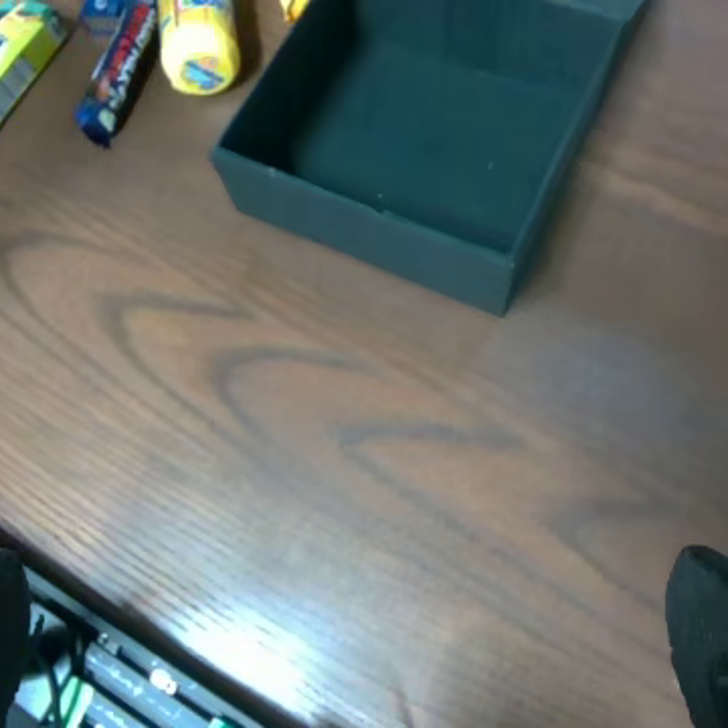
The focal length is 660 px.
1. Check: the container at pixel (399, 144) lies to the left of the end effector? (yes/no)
no
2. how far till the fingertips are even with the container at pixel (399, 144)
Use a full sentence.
The approach depth from the fingertips to the container at pixel (399, 144) is about 0.427 meters.
